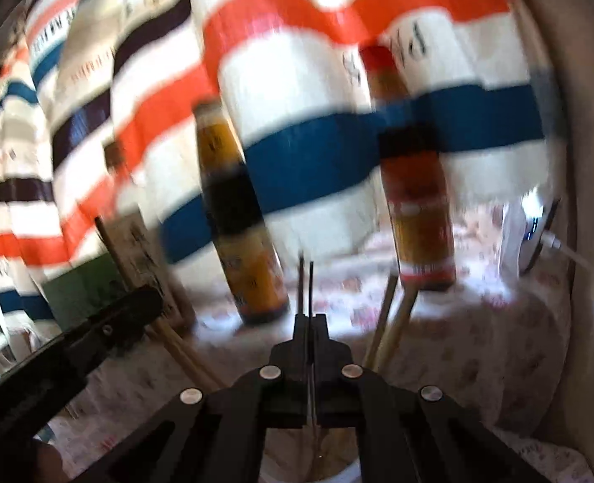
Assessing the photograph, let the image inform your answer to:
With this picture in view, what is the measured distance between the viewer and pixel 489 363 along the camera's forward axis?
180 mm

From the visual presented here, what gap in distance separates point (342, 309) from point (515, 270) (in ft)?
0.597

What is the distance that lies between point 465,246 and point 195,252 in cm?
33.1

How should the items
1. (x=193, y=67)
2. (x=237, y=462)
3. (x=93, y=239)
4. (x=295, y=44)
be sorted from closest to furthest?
1. (x=237, y=462)
2. (x=295, y=44)
3. (x=193, y=67)
4. (x=93, y=239)

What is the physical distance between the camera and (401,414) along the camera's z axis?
5.9cm

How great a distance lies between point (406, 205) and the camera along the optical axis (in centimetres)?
21.3

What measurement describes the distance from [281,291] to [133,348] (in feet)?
0.718

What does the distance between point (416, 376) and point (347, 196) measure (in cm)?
18.2

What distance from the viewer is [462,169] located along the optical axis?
7.35 inches

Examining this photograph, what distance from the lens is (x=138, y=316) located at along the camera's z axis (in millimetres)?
111

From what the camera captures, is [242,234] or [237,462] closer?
[237,462]

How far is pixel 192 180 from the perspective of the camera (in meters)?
0.263

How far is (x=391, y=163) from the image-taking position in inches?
8.49

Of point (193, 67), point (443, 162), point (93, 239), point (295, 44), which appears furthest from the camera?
point (93, 239)

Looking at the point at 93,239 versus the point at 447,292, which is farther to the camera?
the point at 93,239

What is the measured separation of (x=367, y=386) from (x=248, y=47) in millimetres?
222

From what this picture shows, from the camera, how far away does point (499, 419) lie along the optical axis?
17.0 centimetres

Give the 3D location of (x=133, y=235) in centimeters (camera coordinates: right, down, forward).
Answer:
(-17.8, -0.9, 23.8)

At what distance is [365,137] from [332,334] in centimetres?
17.9

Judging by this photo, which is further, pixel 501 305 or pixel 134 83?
pixel 134 83

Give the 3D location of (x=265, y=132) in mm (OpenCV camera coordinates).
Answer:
(-24, -80, 175)

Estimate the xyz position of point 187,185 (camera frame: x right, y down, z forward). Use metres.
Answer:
(-0.123, -0.063, 0.265)

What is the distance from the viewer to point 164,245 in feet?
0.897
